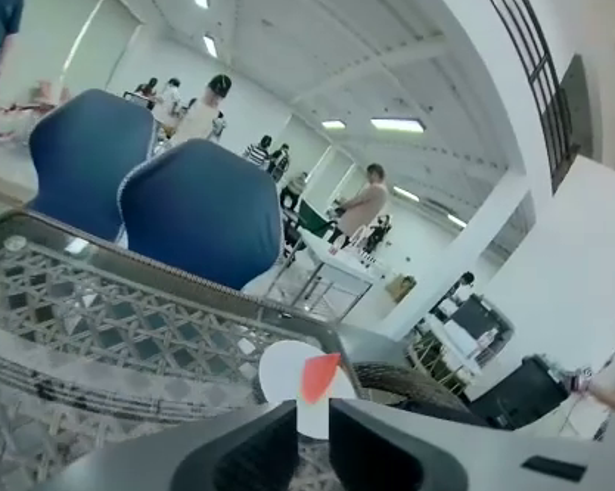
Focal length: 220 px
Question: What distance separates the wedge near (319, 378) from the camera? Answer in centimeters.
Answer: 24.5 centimeters

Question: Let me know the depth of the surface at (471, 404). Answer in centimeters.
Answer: 146.7 centimeters

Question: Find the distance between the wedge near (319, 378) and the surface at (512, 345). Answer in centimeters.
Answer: 274.1 centimeters

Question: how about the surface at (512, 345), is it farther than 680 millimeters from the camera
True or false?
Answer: true

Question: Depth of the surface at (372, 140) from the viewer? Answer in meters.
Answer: 4.850 meters

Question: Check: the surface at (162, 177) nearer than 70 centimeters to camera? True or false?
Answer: true

